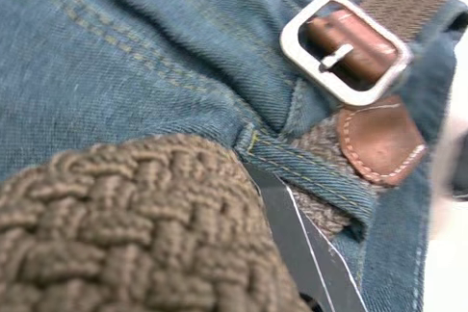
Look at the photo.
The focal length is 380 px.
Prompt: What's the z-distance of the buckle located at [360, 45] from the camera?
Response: 4.6in

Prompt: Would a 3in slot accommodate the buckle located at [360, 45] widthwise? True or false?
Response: true

